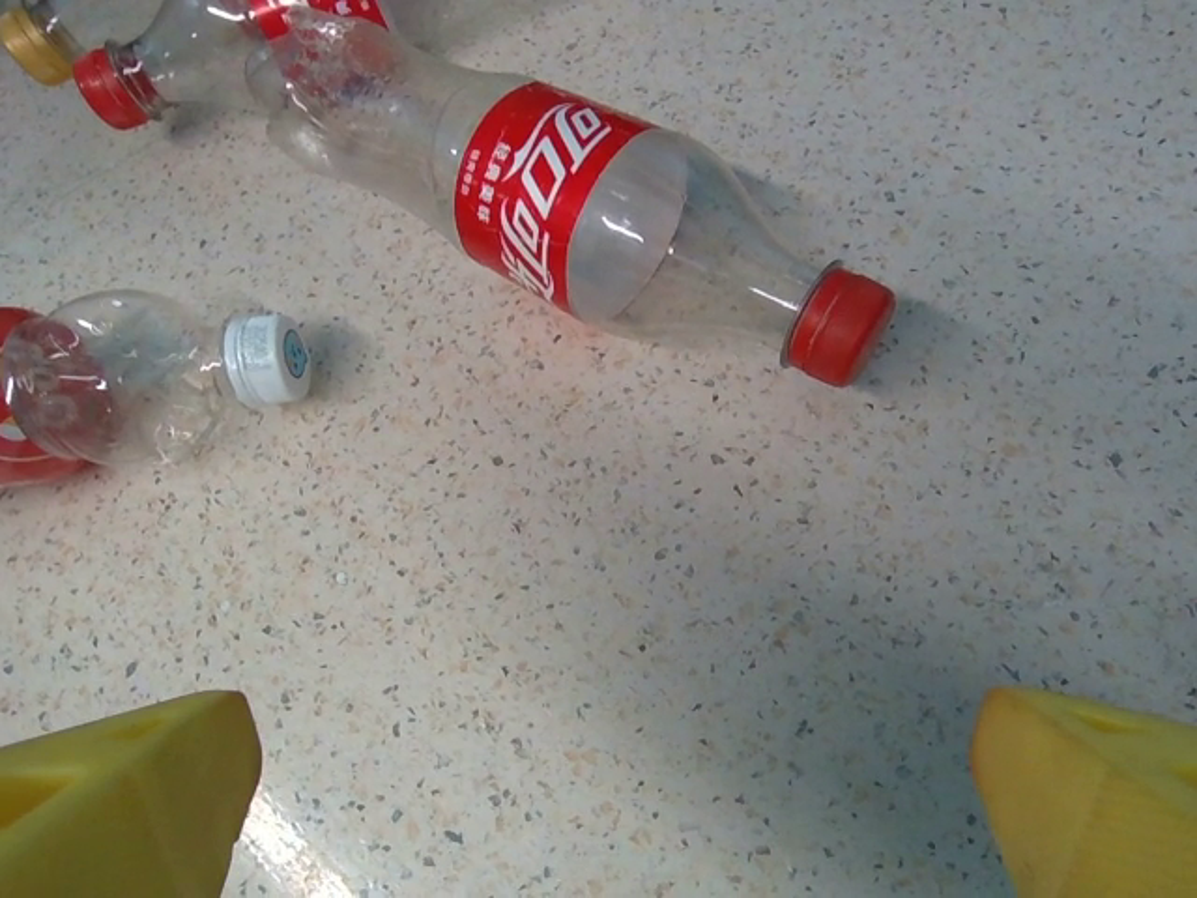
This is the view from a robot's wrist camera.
<question>How far into the scene is the long red-labelled bottle located at column 608, row 214, counting from the camera? No need to be exact. Tell me briefly.</question>
<answer>The camera is 199 mm from the long red-labelled bottle located at column 608, row 214.</answer>
<question>I'm wondering whether the long red-labelled bottle located at column 608, row 214 is less wide than 30 mm. Write 1 for yes and 0 for no.</question>
<answer>0</answer>
